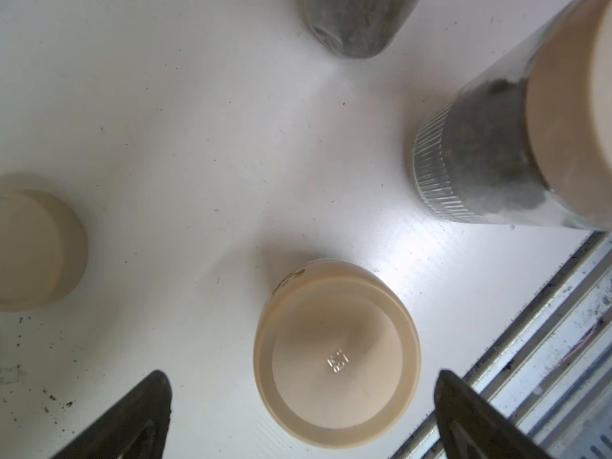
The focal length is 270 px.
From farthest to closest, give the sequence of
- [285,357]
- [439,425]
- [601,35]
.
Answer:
[285,357]
[439,425]
[601,35]

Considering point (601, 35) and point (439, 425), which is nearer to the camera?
point (601, 35)

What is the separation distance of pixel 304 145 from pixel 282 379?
14.0cm

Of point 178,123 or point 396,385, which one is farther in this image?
point 178,123

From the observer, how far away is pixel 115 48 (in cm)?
18.7

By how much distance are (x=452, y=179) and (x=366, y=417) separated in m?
0.120

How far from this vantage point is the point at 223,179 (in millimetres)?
193

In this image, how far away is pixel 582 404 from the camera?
0.676ft

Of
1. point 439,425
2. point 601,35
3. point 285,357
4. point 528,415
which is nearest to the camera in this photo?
point 601,35

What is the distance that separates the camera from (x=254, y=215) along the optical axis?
19.6 centimetres

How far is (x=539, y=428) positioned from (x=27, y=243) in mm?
393

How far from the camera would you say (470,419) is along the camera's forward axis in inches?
2.98

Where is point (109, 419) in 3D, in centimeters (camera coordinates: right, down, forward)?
(-5.1, 4.7, 6.9)

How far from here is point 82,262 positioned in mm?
192

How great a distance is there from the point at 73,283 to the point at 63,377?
0.232 ft

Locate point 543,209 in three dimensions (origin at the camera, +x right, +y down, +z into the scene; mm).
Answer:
(90, -7, 102)

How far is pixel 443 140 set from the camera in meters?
0.144

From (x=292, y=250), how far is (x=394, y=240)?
0.076 metres

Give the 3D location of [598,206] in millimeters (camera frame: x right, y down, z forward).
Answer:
(90, -7, 84)

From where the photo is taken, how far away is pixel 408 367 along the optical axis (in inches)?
4.97

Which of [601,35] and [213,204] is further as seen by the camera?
[213,204]

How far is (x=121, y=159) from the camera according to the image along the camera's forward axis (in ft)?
0.629

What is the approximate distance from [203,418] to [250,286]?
0.343 feet
